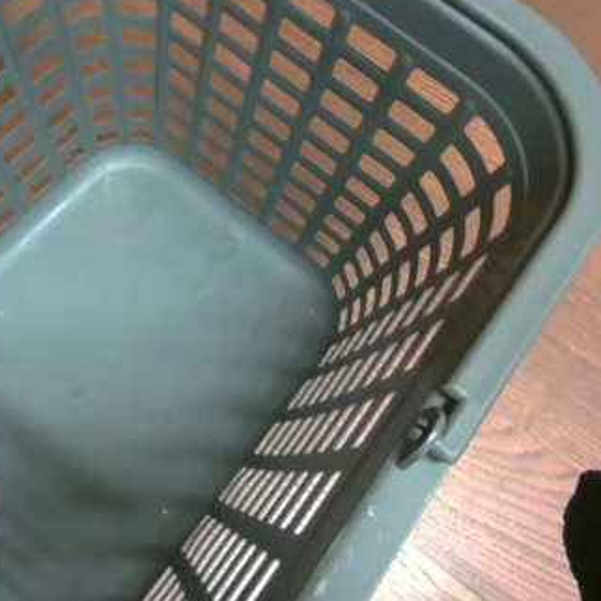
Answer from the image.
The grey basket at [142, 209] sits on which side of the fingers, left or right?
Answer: Left
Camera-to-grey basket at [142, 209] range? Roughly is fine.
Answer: 18 in
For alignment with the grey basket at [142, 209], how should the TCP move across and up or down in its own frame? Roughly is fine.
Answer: Left 4 in and down 3 in
